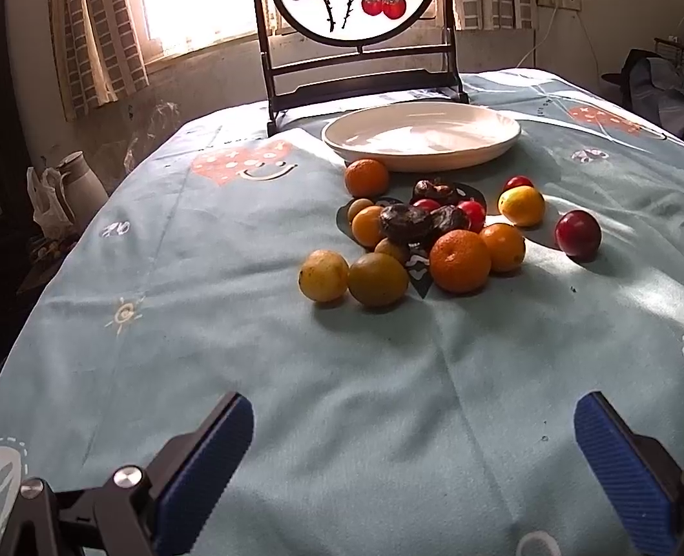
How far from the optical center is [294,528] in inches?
6.19

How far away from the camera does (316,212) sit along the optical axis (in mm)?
403

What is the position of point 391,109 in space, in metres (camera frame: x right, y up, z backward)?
(0.071, 0.264, -0.580)

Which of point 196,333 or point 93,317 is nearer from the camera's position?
point 196,333

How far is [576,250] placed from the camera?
275 mm

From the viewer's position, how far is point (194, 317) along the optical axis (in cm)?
30.8

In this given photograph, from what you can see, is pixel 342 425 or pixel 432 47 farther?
pixel 432 47

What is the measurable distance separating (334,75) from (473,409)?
4.164 ft

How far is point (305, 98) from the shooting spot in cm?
68.6

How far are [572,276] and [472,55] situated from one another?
121.1 centimetres

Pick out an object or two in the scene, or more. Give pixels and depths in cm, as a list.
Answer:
- bench (348, 389): 22.9 cm
- white plate (422, 137): 52.2 cm

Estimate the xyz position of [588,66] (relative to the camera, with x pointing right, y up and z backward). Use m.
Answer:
(0.905, 0.831, -1.144)

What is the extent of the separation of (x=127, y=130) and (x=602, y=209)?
1.495 meters

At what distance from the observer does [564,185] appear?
14.89 inches

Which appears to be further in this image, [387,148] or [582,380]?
[387,148]

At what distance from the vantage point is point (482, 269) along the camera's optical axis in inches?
10.19

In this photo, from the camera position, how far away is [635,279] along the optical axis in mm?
243

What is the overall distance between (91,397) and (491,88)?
84.0 cm
